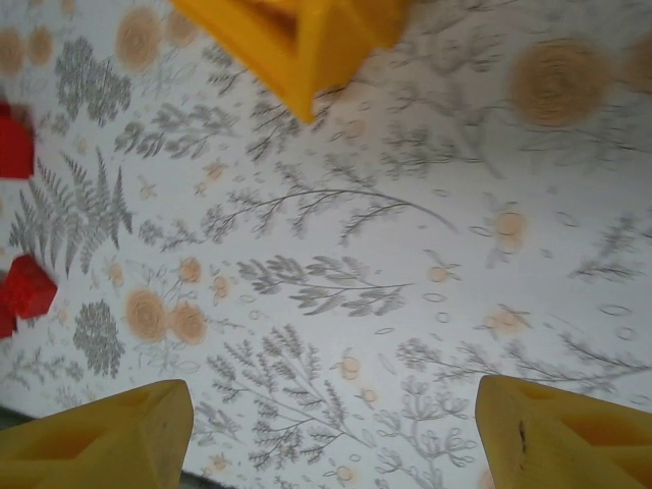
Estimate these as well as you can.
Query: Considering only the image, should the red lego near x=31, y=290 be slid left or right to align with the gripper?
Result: right
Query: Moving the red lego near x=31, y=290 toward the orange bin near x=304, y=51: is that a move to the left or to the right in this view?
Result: right
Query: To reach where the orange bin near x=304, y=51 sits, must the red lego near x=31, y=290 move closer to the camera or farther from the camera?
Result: closer
